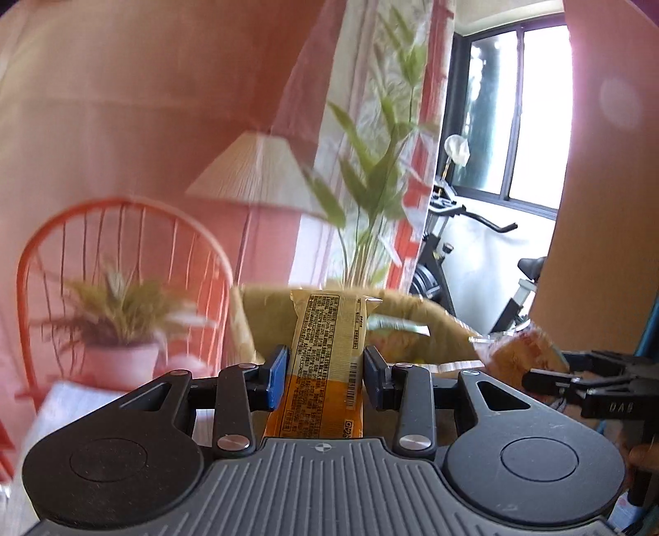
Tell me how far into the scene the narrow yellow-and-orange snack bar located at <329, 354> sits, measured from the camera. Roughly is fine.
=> Estimated at 14 cm.
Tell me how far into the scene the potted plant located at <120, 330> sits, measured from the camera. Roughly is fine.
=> Estimated at 42 cm.
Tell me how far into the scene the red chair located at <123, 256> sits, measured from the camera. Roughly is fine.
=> Estimated at 40 cm.
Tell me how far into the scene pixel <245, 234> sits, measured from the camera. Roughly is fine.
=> Estimated at 51 cm.
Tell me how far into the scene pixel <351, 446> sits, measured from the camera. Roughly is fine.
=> Estimated at 6 cm.
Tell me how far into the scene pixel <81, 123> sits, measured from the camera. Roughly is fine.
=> Estimated at 29 cm.
